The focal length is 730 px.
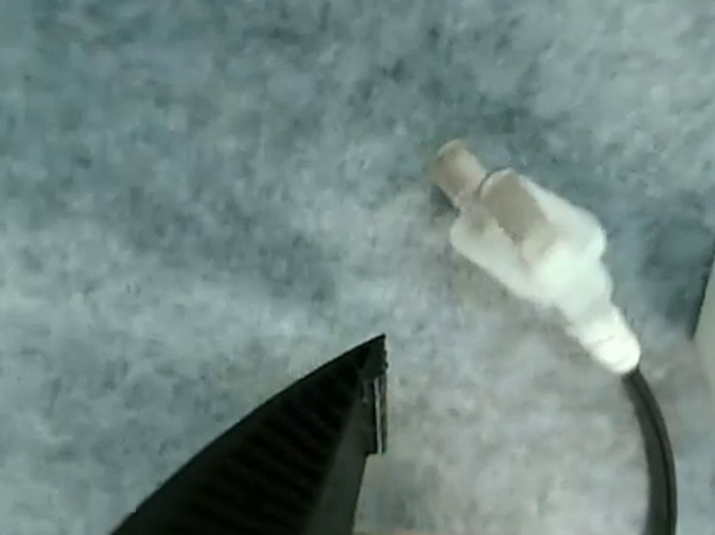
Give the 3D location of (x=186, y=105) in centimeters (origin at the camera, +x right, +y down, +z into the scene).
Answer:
(-2.4, -2.3, 10.4)

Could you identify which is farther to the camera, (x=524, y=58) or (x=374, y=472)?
(x=374, y=472)

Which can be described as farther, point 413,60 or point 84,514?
point 84,514

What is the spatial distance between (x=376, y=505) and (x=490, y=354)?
52 mm

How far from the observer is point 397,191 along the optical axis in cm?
11.2

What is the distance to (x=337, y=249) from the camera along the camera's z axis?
0.120m

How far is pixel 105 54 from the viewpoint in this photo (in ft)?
0.329

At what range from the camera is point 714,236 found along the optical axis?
0.112 metres

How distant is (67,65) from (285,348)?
60 millimetres

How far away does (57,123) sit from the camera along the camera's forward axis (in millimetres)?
108

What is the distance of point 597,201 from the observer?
0.361 ft

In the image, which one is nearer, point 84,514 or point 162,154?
point 162,154

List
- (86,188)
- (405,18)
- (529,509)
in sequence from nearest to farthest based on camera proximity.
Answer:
1. (405,18)
2. (86,188)
3. (529,509)

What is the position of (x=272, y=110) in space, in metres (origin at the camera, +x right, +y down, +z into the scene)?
(-0.012, -0.022, 0.104)

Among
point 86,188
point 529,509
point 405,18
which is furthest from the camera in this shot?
point 529,509

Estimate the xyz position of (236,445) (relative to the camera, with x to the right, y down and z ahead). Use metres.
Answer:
(-0.016, 0.024, 0.101)

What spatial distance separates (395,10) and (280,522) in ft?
0.214

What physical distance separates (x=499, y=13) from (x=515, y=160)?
2.3 centimetres

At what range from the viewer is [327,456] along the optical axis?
101 millimetres

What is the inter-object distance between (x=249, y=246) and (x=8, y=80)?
4.1cm

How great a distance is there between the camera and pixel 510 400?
0.454ft

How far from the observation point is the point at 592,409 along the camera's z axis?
13.7 centimetres

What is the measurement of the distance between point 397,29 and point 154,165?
0.137 ft
